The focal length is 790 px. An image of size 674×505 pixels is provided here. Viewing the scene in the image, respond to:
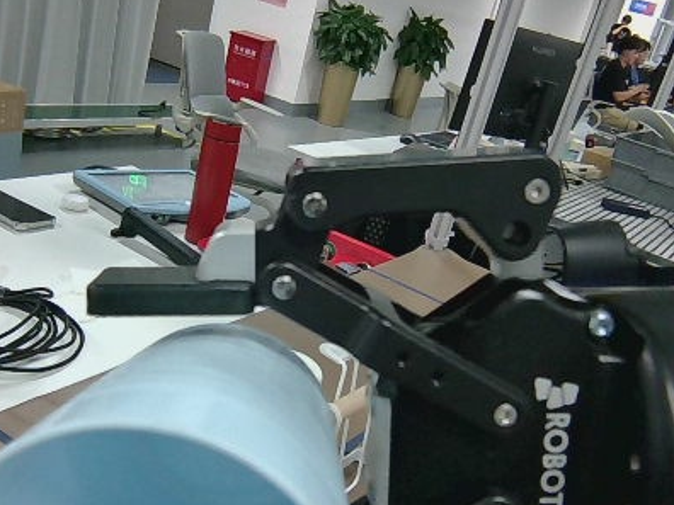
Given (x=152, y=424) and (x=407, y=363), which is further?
(x=407, y=363)

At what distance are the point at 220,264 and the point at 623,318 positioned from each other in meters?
0.091

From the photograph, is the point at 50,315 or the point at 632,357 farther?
the point at 50,315

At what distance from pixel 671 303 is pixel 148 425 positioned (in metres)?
0.121

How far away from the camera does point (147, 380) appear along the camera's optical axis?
0.156 metres

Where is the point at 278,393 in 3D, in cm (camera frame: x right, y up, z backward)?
(-1.3, -3.1, -17.0)

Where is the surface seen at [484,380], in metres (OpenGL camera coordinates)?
(0.032, -0.028, -0.173)

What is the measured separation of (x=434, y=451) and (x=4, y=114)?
323.1 centimetres

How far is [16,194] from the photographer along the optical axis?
4.514ft

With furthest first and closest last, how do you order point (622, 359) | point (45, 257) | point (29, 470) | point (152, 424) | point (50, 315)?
point (45, 257) → point (50, 315) → point (622, 359) → point (29, 470) → point (152, 424)

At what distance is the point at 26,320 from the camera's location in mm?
927

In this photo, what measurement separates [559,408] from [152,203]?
1.295 m

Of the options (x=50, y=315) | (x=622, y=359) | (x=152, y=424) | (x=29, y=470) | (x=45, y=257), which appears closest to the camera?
(x=152, y=424)

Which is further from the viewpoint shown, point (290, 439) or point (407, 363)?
point (407, 363)

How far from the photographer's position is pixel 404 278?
4.093ft

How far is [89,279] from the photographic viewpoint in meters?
1.138

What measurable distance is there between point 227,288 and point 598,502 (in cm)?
9.7

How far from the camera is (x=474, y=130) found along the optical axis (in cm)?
129.6

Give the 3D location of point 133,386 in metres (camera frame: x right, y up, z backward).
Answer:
(-0.040, -0.026, -0.152)

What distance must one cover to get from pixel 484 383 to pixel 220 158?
1.167 m

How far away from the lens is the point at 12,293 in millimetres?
1009

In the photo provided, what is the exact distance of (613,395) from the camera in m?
0.176

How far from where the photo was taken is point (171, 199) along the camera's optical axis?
4.768ft
